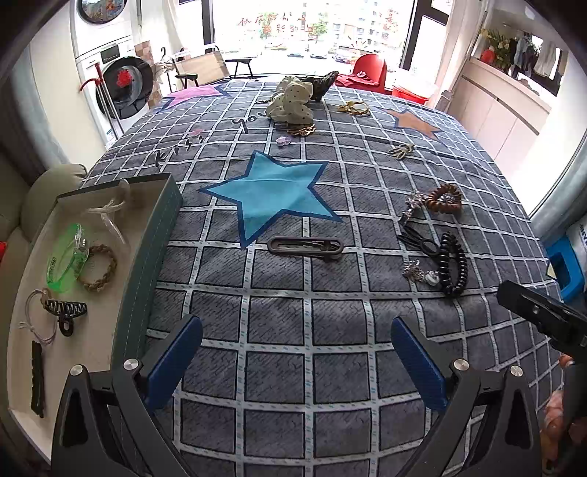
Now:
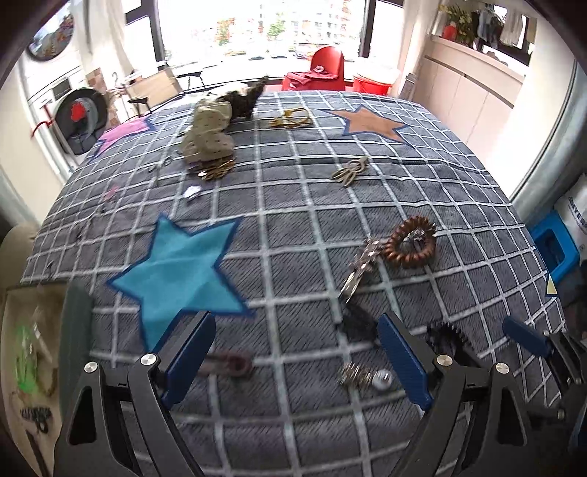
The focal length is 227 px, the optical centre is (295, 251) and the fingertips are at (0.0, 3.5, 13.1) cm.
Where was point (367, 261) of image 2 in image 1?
[417, 202]
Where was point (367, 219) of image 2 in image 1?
[414, 181]
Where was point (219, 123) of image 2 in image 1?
[305, 97]
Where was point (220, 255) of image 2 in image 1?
[313, 181]
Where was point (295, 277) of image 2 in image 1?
[369, 203]
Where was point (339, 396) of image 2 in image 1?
[403, 283]
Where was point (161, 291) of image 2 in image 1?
[261, 197]
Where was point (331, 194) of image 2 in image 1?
[389, 162]
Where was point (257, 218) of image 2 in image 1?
[339, 165]
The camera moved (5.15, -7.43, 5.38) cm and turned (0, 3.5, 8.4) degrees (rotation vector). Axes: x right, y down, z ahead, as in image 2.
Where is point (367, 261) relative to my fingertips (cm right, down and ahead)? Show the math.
Same point in image 1: (417, 202)
Lens distortion: too large to triangulate
Depth by eye ≈ 16.0 cm
Right of the camera ≈ 5.3 cm
Down from the camera ≈ 0.8 cm
From the fingertips = (right, down, depth) − fingertips = (5.3, 0.8, 16.0) − (0.0, 3.5, 13.1) = (5.3, -2.7, 2.9) cm
Would closing now pinch that exact spot? no
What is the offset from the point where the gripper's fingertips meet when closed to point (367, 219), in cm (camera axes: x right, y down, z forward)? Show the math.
Same point in image 1: (414, 181)
Lens distortion: too large to triangulate
Depth by eye ≈ 19.1 cm
Right of the camera ≈ 6.3 cm
Down from the camera ≈ -2.8 cm
From the fingertips = (right, down, depth) − fingertips = (6.3, -2.8, 19.1) − (0.0, 3.5, 13.1) = (6.3, -6.3, 6.0) cm
Would closing now pinch that exact spot? no
